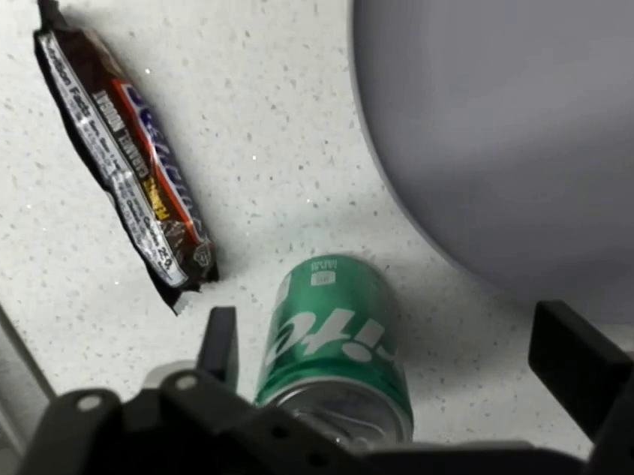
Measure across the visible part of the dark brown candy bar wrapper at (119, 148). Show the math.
Physical size ≈ 3.5 cm
Edge pixels: (89, 167), (159, 126)
Size in the image = √((159 − 89)² + (167 − 126)²) = 81 px
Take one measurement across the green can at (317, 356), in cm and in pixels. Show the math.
Physical size ≈ 5.1 cm
Edge pixels: (262, 365), (396, 345)
Size in the image = √((396 − 262)² + (365 − 345)²) = 135 px
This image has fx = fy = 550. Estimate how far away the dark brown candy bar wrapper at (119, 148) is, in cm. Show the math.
Distance = focal length × physical size / size in the image = 550 × 3.5 / 81 = 23.8 cm
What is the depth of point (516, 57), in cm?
22.4
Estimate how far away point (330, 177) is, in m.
0.253
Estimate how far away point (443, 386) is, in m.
0.294
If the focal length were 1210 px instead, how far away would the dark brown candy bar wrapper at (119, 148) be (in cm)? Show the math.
Distance = focal length × physical size / size in the image = 1210 × 3.5 / 81 = 52.3 cm
